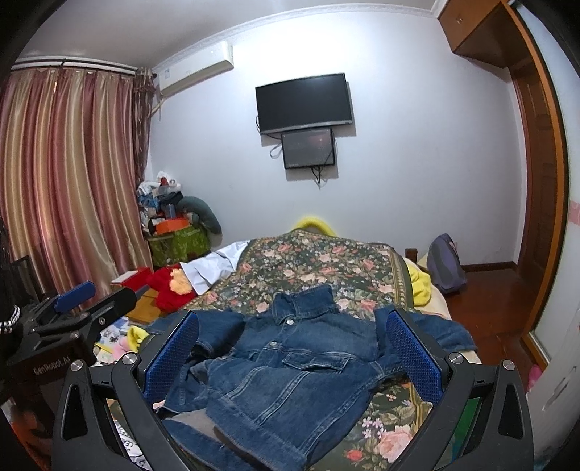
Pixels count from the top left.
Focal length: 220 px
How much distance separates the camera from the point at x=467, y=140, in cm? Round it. 127
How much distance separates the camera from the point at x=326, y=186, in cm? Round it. 172
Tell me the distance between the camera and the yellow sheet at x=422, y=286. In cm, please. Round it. 65
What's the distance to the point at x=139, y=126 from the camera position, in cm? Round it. 168
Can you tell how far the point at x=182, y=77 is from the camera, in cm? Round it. 149
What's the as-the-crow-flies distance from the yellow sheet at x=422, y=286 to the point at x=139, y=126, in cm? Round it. 267
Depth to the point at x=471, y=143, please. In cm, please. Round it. 127
